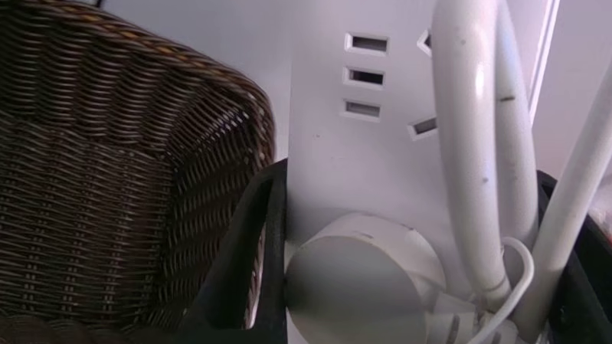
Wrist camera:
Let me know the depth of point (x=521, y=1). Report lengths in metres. 0.088
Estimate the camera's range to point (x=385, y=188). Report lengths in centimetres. 10.7
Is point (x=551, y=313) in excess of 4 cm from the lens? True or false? true
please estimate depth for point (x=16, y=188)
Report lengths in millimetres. 340
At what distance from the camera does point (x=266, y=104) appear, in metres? 0.339
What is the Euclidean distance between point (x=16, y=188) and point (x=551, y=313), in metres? 0.339
